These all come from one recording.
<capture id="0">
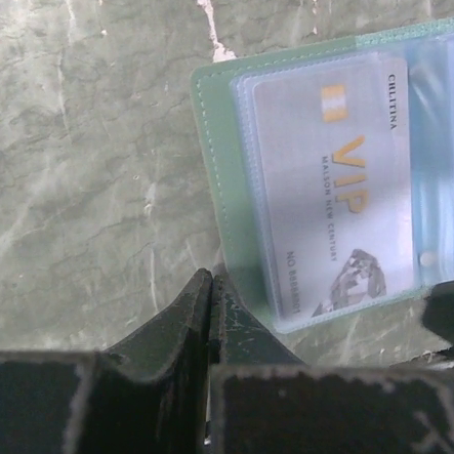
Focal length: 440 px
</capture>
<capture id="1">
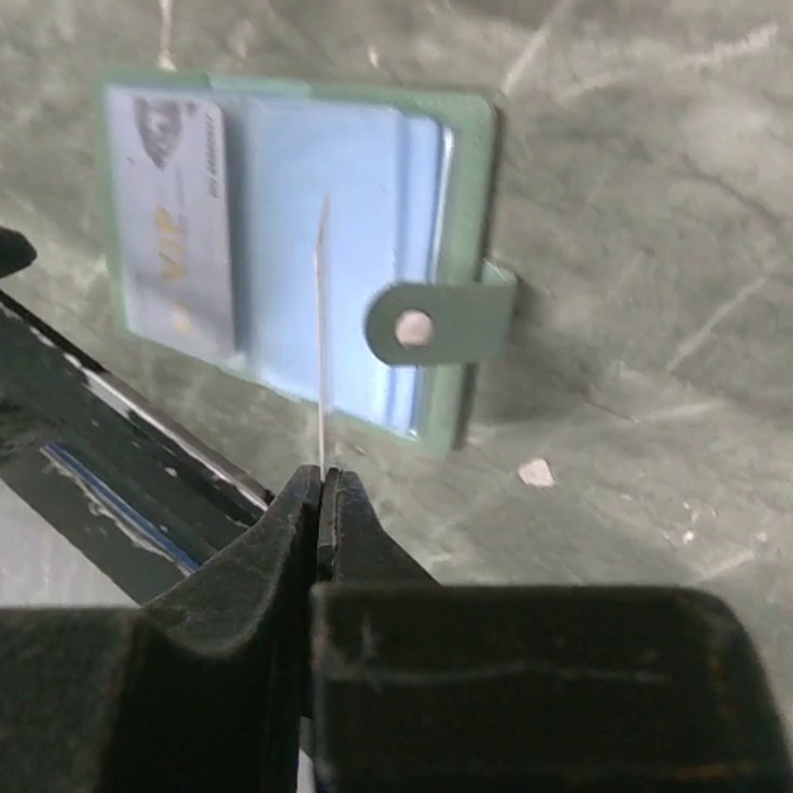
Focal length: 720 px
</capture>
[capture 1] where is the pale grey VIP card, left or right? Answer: left
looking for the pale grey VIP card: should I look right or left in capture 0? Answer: right
